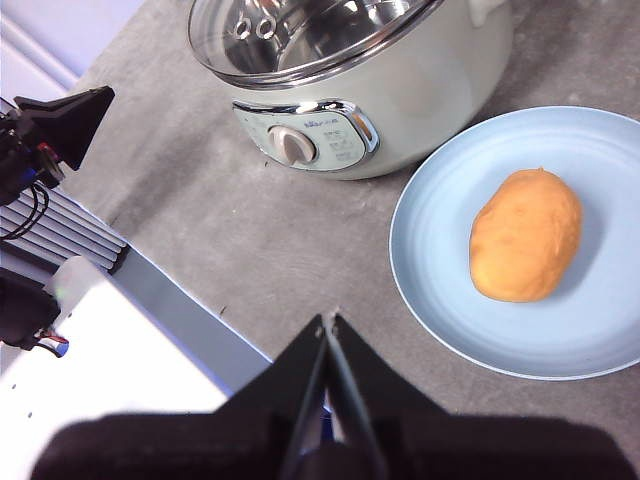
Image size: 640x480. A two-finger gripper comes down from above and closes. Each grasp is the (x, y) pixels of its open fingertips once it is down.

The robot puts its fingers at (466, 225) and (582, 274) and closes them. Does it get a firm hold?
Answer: Yes

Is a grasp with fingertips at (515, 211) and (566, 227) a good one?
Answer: No

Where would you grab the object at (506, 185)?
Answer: [[467, 218], [591, 267]]

